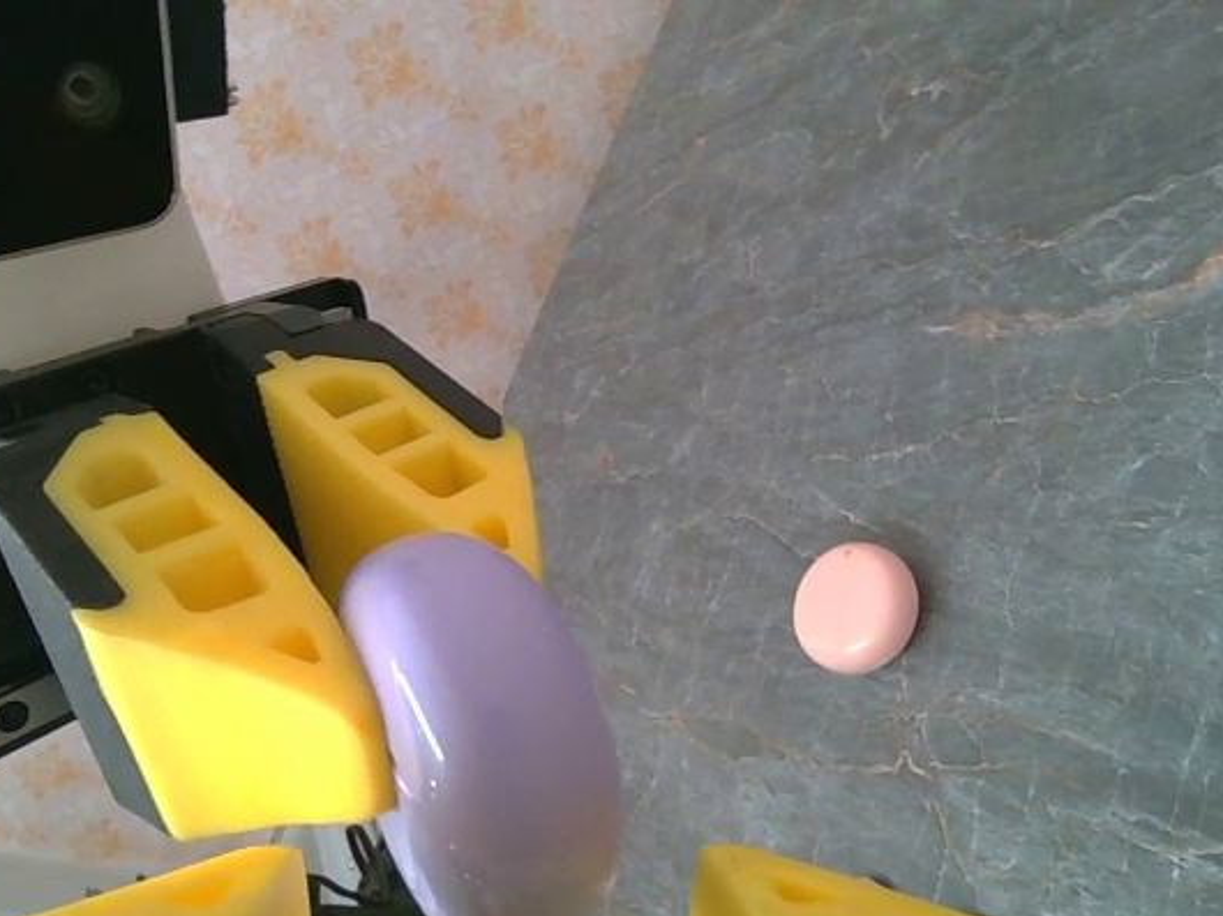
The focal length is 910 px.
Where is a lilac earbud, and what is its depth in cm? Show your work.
Location: (504, 824)
Endpoints: (395, 762), (606, 722)
Size in the image = sqrt((606 - 395)^2 + (762 - 722)^2) = 215 px
True size: about 2.2 cm
Depth = focal length * true size / size in the image = 910 * 2.2 / 215 = 9.3 cm
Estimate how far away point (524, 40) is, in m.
0.675
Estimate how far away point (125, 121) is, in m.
0.128
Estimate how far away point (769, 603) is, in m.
0.392
